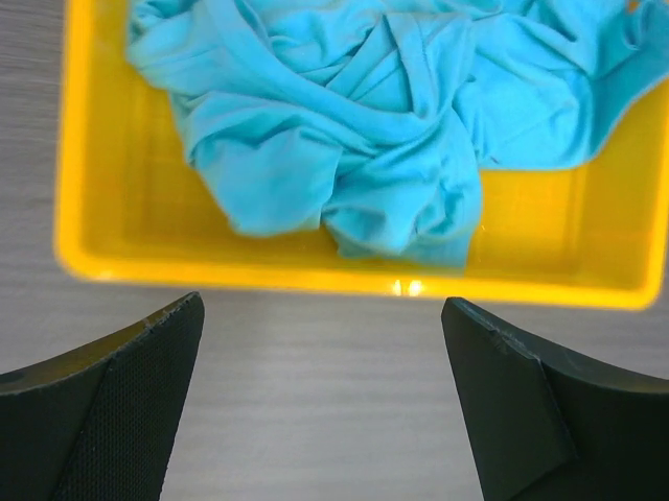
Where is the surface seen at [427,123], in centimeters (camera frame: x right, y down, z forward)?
(5.2, -7.4, 23.4)

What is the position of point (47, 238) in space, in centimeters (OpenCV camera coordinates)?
(-18.0, -0.9, 25.4)

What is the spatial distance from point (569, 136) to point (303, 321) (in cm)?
23.8

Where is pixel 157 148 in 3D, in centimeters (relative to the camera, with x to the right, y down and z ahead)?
(-11.5, -6.7, 26.2)

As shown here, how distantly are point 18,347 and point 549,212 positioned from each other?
0.384 m

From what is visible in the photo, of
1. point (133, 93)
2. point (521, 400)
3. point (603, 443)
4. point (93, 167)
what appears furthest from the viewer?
point (133, 93)

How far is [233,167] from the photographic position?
0.226 m

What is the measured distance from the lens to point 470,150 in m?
0.265

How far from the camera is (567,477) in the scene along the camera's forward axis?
0.246ft

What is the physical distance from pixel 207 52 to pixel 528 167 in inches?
9.04

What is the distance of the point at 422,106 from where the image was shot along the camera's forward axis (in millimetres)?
234

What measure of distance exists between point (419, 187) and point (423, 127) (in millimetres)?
34

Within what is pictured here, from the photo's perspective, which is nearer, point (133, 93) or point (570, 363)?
point (570, 363)

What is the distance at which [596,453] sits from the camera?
0.066m

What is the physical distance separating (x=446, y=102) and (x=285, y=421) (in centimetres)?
23.7

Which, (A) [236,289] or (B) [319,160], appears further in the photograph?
(A) [236,289]

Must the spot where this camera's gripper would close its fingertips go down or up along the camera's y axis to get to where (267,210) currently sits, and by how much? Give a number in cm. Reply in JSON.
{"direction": "up", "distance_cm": 4.2}

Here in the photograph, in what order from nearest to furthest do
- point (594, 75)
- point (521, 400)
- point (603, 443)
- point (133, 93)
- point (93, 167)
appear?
point (603, 443)
point (521, 400)
point (93, 167)
point (133, 93)
point (594, 75)

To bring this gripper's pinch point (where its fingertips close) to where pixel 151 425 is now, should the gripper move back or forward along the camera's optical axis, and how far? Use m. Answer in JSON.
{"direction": "back", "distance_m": 0.045}

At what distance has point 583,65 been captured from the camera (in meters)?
0.290

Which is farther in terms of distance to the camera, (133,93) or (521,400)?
(133,93)

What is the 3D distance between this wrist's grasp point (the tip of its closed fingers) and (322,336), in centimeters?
14.9

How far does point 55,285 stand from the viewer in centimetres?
25.7

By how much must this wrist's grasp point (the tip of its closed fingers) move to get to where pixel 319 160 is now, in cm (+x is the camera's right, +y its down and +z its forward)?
(-0.5, -6.8, 7.3)

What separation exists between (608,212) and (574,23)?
0.136 metres

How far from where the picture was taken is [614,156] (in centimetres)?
30.3

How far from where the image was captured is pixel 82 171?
0.665ft
